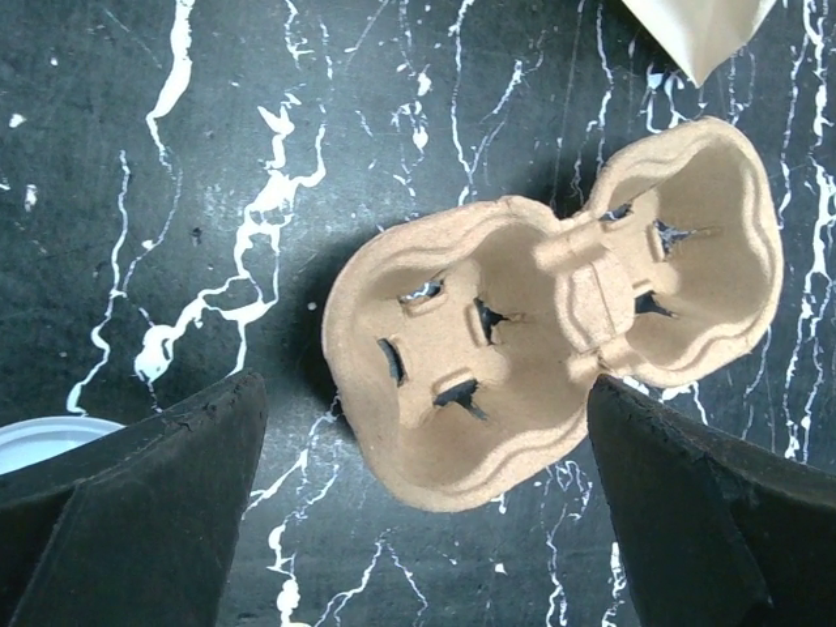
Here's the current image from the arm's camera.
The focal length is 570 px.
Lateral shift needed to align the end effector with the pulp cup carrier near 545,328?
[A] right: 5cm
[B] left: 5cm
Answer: A
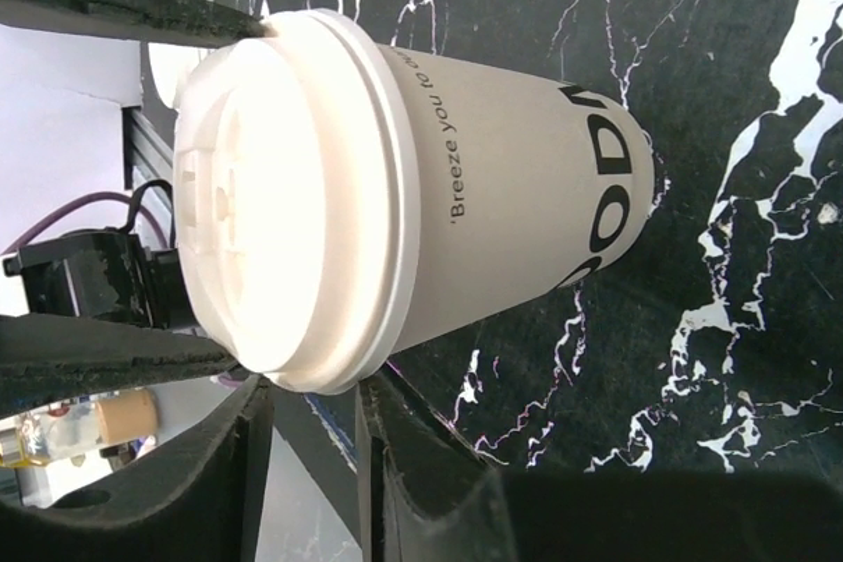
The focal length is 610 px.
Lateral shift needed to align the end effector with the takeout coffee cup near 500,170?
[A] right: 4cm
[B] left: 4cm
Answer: A
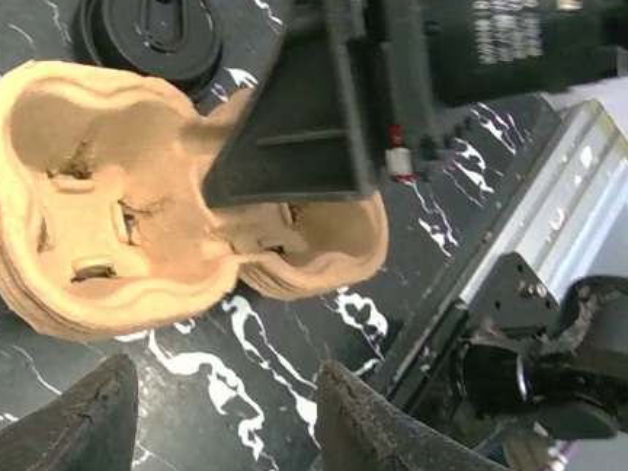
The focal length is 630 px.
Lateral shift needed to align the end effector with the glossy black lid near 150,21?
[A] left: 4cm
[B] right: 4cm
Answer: A
